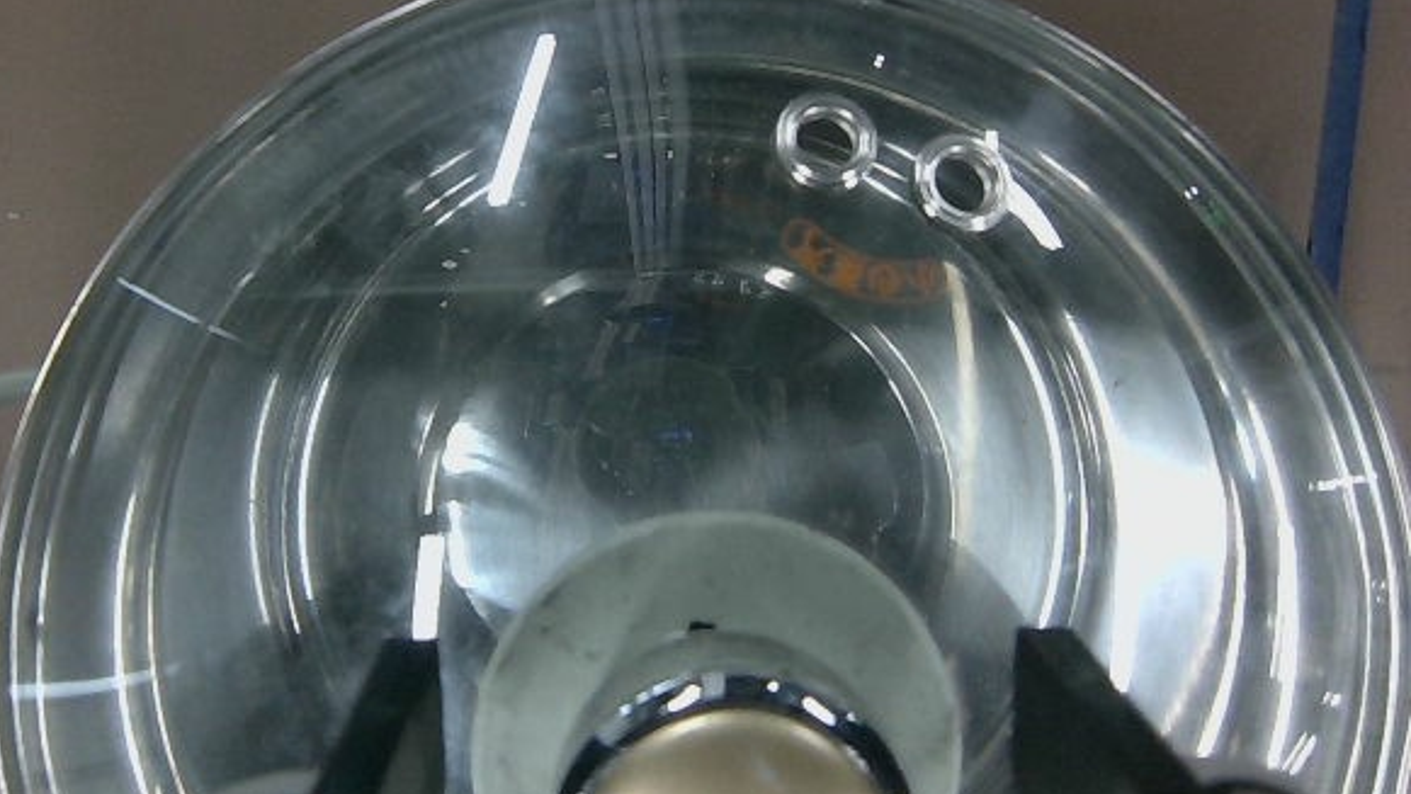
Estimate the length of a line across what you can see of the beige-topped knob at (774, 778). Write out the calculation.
Actual span: about 3.2 cm
Edges: (598, 778), (870, 778)
Apparent span = 870 - 598 = 272 px
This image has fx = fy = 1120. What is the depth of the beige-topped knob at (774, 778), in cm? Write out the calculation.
Depth = focal length * actual span / apparent span = 1120 * 3.2 / 272 = 13.2 cm
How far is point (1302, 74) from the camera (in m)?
0.321
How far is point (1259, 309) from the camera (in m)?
0.191
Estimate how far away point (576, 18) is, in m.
0.195
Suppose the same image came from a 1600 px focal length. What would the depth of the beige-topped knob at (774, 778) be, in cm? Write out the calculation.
Depth = focal length * actual span / apparent span = 1600 * 3.2 / 272 = 18.8 cm
